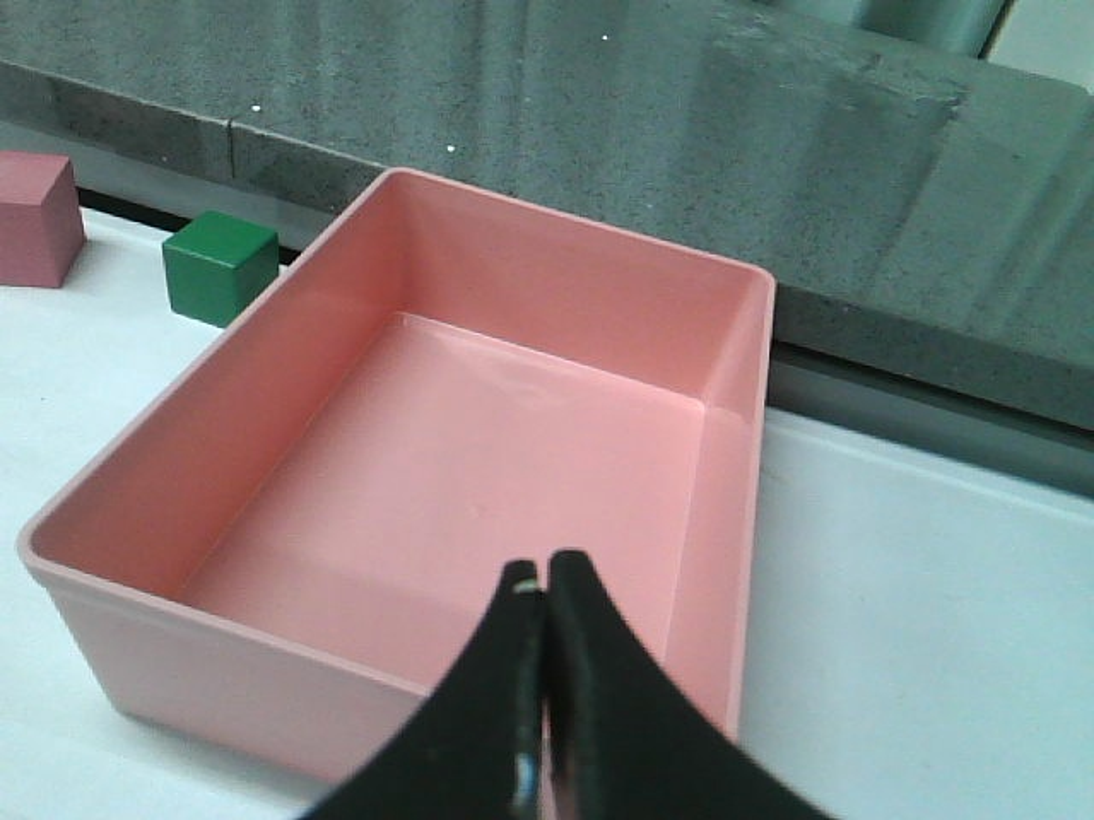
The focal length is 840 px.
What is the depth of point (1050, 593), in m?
0.478
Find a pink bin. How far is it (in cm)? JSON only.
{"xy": [344, 675], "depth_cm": 26.2}
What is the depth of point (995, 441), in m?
0.539
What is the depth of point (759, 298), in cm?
48.9
